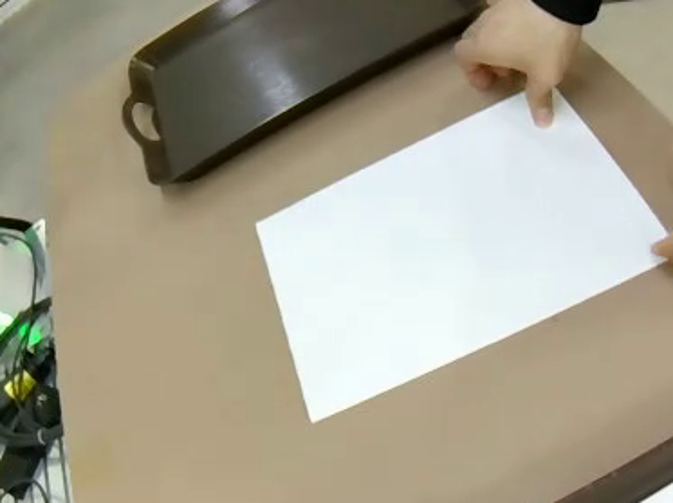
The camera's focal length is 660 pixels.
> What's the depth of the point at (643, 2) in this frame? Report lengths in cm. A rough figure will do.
It's 179 cm away.
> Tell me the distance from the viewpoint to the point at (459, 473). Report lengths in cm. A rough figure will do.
40 cm, roughly.
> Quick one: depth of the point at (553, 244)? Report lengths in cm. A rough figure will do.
Roughly 47 cm from the viewpoint.
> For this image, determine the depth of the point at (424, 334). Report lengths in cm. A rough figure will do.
Close to 47 cm.
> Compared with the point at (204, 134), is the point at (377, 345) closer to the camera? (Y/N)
Y.
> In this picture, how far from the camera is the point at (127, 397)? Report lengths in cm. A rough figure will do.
Close to 55 cm.
